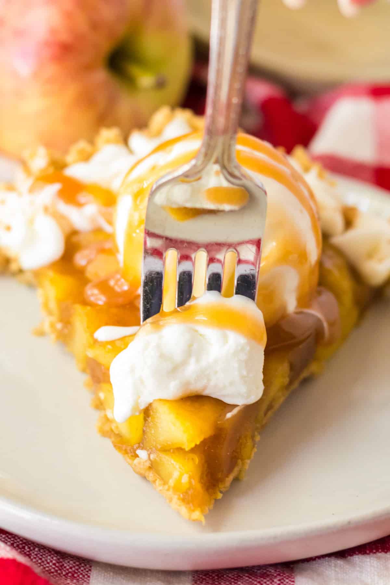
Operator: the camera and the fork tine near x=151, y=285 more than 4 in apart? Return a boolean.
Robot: true
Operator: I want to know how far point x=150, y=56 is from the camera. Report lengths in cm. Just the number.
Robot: 33.6
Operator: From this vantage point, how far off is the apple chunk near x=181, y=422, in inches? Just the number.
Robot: 7.4
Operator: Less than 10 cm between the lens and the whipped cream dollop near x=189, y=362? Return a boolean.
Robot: false
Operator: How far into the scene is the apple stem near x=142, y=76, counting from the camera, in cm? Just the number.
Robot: 33.2
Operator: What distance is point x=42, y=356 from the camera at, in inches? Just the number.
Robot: 9.1
